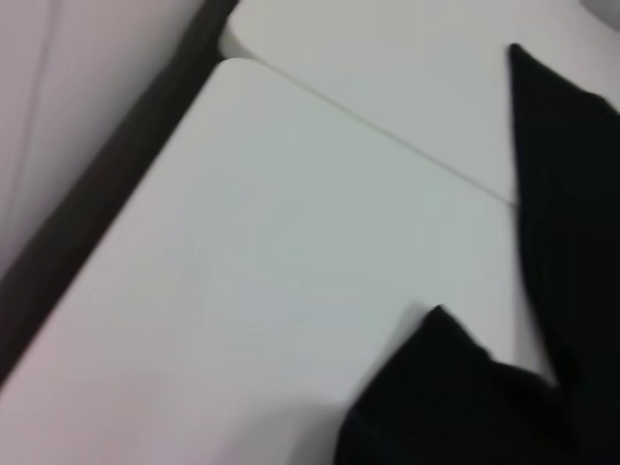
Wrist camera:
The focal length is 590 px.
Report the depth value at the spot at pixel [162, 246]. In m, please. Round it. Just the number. 0.27
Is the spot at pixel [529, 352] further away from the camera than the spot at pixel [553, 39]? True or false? false
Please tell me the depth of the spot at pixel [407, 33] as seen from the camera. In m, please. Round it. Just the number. 0.53
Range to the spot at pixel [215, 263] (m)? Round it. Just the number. 0.28
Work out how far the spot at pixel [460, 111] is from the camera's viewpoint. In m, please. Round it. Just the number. 0.49
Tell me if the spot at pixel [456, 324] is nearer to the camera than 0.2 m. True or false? false
